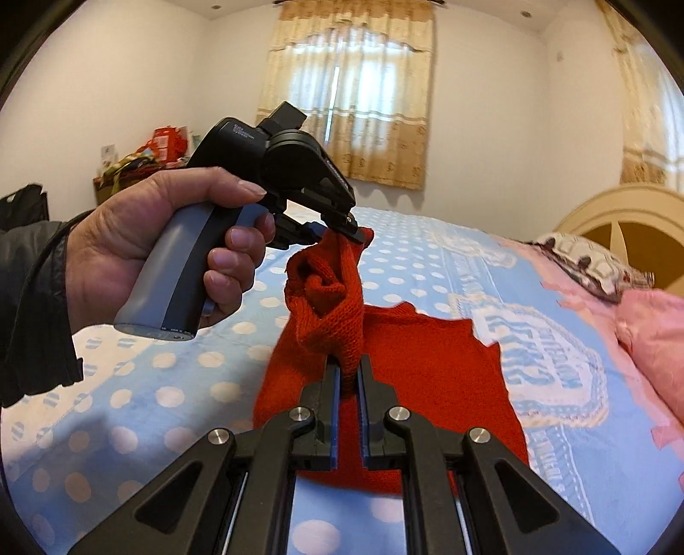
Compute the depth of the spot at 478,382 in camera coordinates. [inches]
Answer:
Its depth is about 10.0 in.
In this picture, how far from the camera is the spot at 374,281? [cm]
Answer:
Around 49.5 cm.
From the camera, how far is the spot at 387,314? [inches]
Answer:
It's 14.1 in away.
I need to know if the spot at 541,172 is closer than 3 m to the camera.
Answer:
yep
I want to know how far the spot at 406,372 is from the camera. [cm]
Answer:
26.7 cm from the camera.
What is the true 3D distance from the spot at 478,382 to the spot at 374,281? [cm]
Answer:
Around 28.6 cm.
